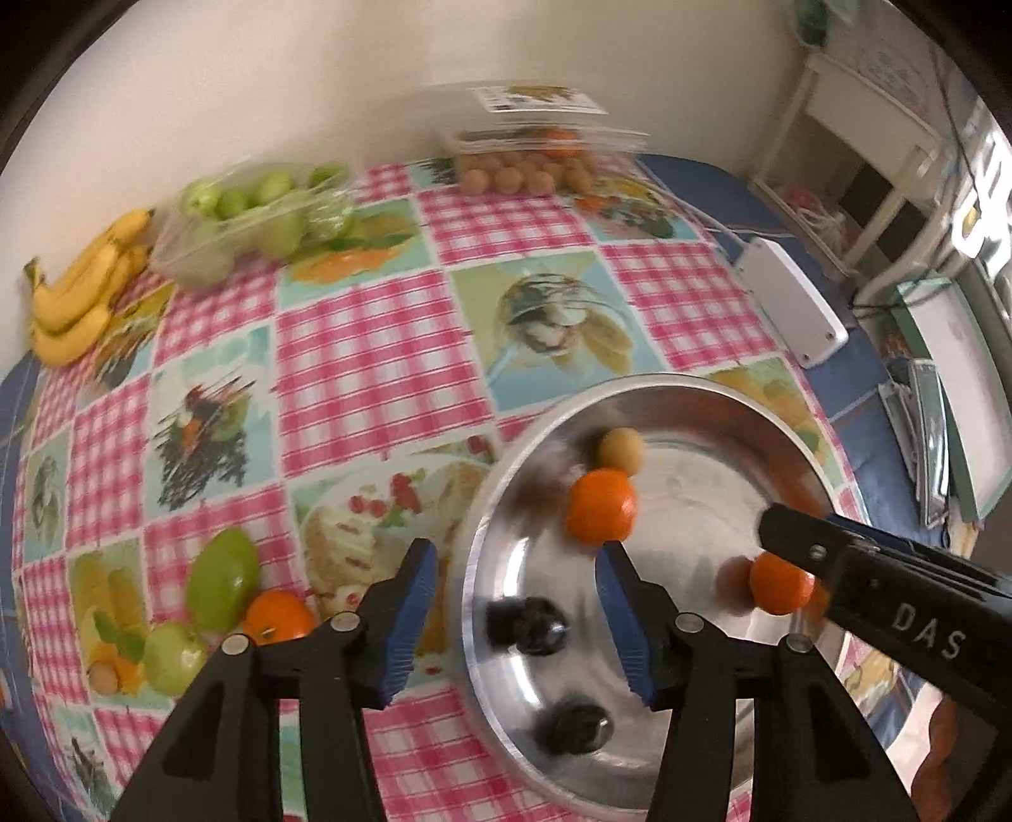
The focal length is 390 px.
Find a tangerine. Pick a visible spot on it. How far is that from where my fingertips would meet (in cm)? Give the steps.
Where the fingertips would meet: at (511, 545), depth ≈ 13.1 cm
Tangerine: at (602, 497), depth ≈ 16.8 cm
Ahead = object depth − fingertip depth = 16.8 − 13.1 = 3.7 cm
Right of the fingertips ≈ 4.0 cm
Down from the fingertips ≈ -1.1 cm
Total distance = √(ahead² + right² + down²) = √(3.7² + 4.0² + (-1.1)²) = 5.6 cm
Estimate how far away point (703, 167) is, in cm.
38.9
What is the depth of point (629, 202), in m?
0.31
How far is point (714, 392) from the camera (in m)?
0.20
